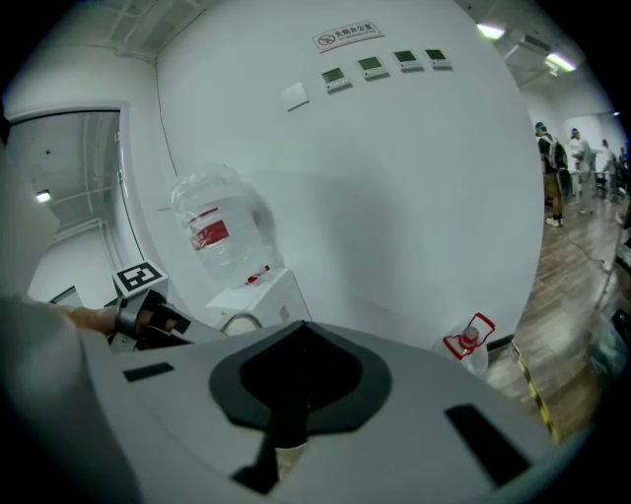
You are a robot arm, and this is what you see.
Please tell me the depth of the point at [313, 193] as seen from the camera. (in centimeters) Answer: around 47.6cm
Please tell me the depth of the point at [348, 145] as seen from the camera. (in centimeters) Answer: around 38.4cm
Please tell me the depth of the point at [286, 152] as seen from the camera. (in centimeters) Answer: around 44.6cm
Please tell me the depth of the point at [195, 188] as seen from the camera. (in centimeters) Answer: around 35.7cm
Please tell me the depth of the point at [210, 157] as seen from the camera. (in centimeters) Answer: around 53.2cm
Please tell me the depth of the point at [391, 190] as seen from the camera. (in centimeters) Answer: around 39.5cm
